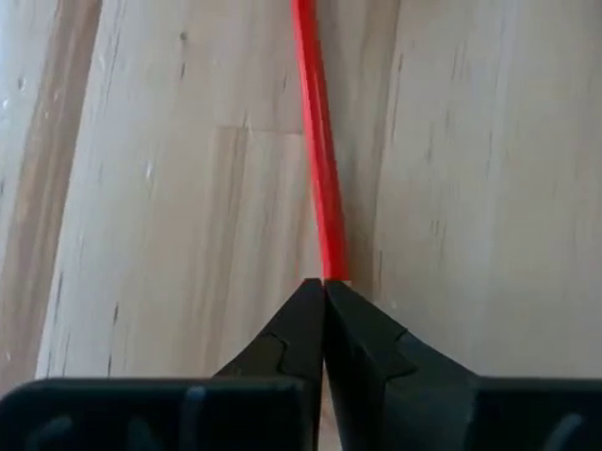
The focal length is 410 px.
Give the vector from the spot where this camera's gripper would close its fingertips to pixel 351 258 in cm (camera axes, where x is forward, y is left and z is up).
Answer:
(1.5, -0.8, 1.0)

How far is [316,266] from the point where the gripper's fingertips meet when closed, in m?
0.02

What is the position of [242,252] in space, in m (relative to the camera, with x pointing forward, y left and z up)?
(0.127, 0.018, -0.008)

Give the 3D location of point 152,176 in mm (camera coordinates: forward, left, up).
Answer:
(132, 49, 16)

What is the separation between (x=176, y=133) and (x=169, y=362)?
0.242 feet

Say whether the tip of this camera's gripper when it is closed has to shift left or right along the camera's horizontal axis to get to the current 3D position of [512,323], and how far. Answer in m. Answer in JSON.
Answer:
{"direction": "right", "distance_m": 0.054}

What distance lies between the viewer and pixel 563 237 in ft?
0.39

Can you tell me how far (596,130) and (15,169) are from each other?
18.7cm

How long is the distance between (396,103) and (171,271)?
0.09m

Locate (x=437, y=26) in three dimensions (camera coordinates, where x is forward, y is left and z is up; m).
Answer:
(0.129, -0.043, 0.063)

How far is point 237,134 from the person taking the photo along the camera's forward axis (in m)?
0.13

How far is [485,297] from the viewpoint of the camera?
0.12 meters

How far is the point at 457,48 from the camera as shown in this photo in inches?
5.03

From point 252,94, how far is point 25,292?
100 mm

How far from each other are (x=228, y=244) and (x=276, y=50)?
0.214 feet

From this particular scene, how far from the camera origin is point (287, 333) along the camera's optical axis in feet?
0.24

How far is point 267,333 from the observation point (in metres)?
0.07

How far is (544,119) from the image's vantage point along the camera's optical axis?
0.405 feet

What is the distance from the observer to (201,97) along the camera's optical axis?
133 mm

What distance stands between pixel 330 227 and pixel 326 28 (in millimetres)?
66

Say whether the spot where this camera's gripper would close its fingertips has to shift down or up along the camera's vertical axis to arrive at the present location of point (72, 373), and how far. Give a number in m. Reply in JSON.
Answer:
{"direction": "down", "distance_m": 0.028}

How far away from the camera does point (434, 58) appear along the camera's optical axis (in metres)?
0.13
